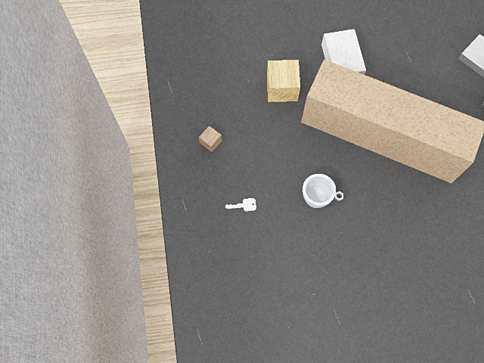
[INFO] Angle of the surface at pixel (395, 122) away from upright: 90°
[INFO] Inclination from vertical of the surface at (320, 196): 89°
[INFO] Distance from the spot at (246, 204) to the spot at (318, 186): 0.115 m
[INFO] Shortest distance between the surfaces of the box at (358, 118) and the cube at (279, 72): 0.020 m
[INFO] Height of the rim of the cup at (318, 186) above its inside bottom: 0.036 m
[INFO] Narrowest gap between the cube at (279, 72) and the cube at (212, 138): 0.103 m
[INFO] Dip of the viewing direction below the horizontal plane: 71°
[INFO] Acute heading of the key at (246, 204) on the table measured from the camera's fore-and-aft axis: 85°
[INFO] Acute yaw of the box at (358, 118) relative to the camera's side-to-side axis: 24°
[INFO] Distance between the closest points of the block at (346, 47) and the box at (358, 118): 0.015 m
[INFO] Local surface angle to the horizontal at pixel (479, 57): 0°
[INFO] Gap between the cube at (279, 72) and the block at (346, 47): 0.055 m
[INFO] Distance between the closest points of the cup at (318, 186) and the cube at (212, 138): 0.153 m
